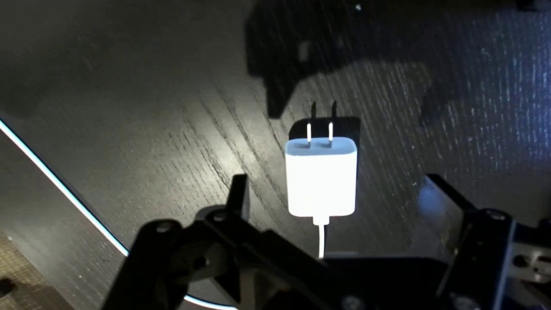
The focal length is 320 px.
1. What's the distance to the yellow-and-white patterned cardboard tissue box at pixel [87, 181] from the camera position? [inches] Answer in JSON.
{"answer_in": null}
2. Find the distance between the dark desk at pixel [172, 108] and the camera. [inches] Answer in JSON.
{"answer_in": 8.2}
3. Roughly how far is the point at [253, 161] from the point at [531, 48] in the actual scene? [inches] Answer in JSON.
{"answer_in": 7.1}
